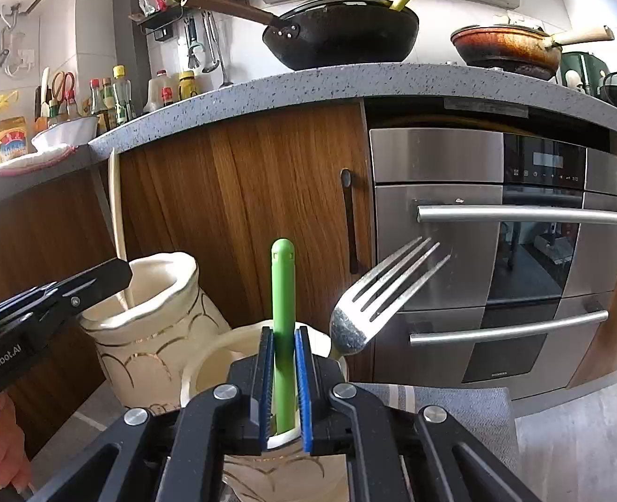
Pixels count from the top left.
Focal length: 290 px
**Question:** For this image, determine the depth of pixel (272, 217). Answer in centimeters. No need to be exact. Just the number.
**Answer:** 42

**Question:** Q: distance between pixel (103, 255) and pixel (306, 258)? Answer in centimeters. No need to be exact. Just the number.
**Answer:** 38

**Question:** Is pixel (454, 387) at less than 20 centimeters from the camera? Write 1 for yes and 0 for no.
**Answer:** 0

